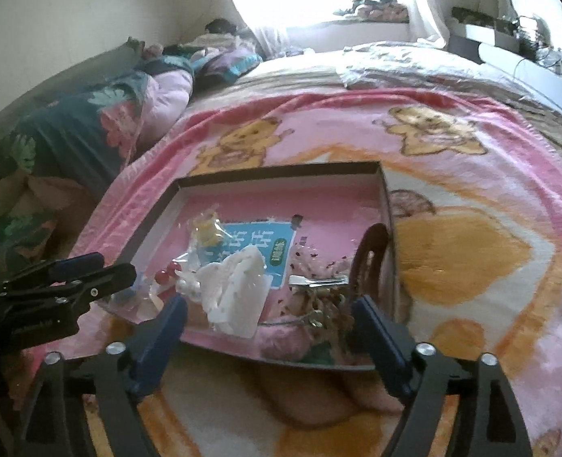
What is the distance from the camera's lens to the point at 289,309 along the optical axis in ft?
0.599

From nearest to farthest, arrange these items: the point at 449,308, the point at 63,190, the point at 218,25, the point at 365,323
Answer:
the point at 365,323 → the point at 449,308 → the point at 63,190 → the point at 218,25

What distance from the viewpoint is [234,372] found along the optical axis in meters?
0.177

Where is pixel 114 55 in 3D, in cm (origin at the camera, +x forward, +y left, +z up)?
(121.6, 124.3, 133.7)

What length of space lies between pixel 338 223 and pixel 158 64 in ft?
3.387

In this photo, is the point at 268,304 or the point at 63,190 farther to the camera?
the point at 63,190

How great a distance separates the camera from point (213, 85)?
103.0 cm

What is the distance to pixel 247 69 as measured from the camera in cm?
116.3

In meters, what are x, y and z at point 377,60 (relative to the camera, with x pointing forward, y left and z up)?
(0.824, -0.420, 0.713)

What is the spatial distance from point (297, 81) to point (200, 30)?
2.093m

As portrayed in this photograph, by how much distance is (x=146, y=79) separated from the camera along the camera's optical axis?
1.776ft

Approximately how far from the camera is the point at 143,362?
0.208ft

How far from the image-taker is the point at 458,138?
1.074ft

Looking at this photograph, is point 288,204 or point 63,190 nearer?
point 288,204

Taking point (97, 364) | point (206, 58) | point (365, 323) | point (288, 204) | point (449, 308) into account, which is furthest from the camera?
point (206, 58)

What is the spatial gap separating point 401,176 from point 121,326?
399mm

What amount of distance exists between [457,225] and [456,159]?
5.57 inches

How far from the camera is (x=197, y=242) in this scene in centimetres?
27.1

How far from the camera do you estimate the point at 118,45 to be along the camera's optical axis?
1.266 metres

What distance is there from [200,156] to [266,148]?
0.496 feet

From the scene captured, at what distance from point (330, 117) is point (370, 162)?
238mm

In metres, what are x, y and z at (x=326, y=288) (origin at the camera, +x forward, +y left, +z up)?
(0.183, -0.035, -0.046)

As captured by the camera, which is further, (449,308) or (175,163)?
(175,163)
